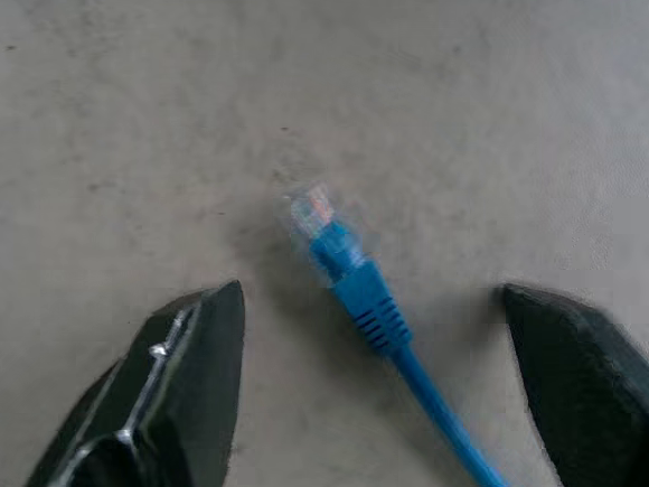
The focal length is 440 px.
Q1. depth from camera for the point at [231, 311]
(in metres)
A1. roughly 0.08 m

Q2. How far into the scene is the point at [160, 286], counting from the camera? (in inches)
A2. roughly 4 in

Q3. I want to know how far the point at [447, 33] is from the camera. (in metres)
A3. roughly 0.11 m

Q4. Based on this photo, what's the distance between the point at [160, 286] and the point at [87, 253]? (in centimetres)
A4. roughly 2 cm

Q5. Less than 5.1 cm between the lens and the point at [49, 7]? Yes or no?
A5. no

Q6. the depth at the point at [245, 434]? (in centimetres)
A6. roughly 10 cm

